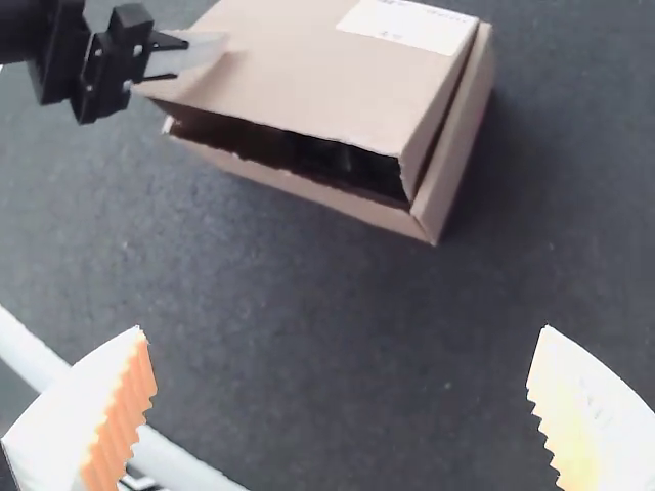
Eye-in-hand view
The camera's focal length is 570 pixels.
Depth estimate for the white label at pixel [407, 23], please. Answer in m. 0.299 m.
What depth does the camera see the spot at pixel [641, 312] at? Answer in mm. Roughly 326 mm from the viewpoint.
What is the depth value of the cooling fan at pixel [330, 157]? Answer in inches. It's about 14.8 in away.
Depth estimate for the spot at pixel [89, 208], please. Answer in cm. About 45.6 cm from the camera.
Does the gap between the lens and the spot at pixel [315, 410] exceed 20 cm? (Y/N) Y
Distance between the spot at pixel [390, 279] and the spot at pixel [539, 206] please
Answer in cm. 11.4 cm
